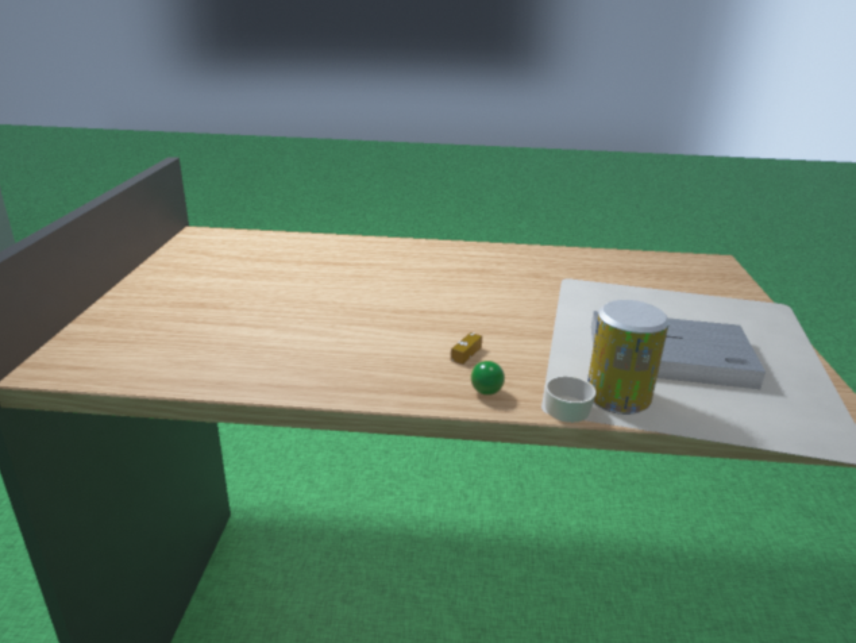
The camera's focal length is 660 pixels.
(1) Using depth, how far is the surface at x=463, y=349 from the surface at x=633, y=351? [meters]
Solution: 0.21
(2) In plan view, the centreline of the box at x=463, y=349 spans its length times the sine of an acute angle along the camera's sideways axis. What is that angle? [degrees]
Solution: 30
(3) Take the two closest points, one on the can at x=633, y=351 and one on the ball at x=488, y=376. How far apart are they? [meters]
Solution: 0.09
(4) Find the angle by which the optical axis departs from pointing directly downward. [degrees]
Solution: 63
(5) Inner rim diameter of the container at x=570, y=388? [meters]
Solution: 0.05
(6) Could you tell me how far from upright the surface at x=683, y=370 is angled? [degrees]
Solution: 1
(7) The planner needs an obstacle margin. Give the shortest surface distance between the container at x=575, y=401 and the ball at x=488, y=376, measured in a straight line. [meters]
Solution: 0.05
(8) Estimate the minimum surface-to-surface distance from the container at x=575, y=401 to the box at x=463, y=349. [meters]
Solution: 0.12
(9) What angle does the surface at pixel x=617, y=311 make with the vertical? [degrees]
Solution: 90
